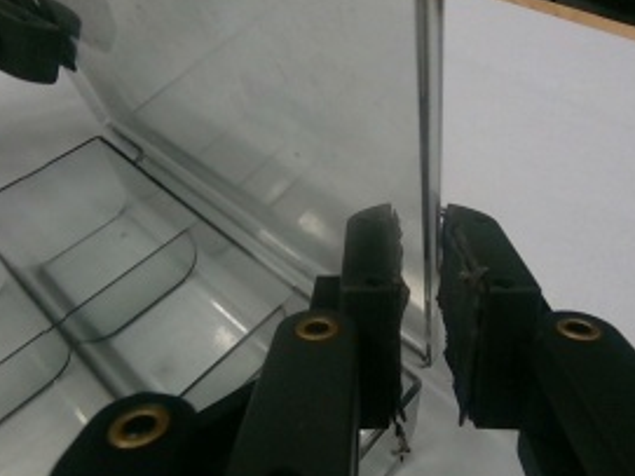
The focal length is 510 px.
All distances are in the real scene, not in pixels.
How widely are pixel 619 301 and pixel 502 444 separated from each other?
0.268 ft

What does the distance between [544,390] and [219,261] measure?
0.19 m

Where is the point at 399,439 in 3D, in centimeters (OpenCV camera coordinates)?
(2.9, 7.0, 17.7)

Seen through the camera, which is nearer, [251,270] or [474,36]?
[251,270]

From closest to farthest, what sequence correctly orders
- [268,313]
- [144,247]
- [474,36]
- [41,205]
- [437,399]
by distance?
[437,399] → [268,313] → [144,247] → [41,205] → [474,36]

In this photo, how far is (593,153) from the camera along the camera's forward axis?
25.9cm

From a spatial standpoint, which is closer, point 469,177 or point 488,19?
point 469,177

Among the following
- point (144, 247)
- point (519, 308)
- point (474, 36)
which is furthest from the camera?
point (474, 36)

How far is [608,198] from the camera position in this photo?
238 mm

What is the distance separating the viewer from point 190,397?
19.8 centimetres

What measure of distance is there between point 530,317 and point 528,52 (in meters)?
0.31

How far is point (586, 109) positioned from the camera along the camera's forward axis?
0.28 m

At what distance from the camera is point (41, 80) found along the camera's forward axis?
0.20 meters

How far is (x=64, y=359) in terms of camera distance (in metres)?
0.21

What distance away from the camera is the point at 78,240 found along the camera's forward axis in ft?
0.85

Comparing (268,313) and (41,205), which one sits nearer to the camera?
(268,313)

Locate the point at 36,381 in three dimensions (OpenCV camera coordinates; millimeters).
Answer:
(-109, 56, 210)

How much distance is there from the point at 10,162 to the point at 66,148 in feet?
0.10

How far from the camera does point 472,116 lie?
291mm

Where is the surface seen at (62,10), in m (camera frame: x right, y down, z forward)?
(-0.093, -0.084, 0.194)

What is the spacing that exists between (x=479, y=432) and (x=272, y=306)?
95 millimetres

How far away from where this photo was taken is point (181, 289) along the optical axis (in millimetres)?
231

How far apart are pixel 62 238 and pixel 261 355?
0.416ft
